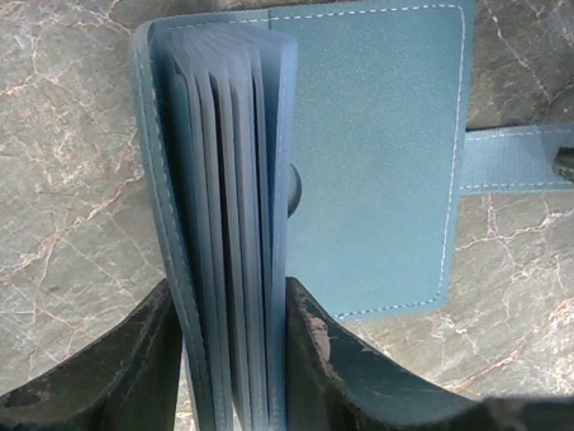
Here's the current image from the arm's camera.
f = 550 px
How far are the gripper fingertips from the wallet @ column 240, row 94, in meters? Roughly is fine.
0.06 m
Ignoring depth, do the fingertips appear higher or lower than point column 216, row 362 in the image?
higher
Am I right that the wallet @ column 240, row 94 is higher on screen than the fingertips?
yes
